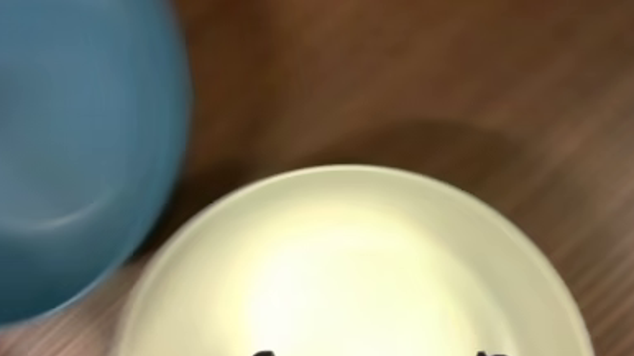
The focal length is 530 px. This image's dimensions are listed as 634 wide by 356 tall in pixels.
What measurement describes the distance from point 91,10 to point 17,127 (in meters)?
0.07

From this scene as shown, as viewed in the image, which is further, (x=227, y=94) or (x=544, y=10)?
(x=227, y=94)

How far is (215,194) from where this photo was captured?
0.904ft

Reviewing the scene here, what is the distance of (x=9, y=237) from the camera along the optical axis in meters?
0.30

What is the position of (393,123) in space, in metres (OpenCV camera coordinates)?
(0.038, -0.026, 0.258)

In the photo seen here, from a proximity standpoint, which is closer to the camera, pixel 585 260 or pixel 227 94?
pixel 585 260

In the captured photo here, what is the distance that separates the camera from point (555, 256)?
0.24 metres

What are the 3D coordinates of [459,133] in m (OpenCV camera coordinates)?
(0.069, -0.021, 0.251)

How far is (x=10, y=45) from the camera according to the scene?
294 mm

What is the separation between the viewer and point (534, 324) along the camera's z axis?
242mm

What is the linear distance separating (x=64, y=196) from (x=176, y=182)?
6.0cm

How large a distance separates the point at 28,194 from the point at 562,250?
0.27 metres

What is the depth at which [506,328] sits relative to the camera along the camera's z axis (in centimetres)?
24.7

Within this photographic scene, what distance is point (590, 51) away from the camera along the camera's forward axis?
239mm

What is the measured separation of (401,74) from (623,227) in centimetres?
12.9

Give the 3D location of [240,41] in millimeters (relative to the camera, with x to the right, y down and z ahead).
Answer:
(-37, -68, 272)

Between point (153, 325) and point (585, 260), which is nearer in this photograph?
point (585, 260)

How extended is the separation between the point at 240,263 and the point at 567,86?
0.596ft

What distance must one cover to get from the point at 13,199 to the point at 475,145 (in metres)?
0.24

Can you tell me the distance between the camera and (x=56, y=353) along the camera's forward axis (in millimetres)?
293

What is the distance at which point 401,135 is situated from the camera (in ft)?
0.84
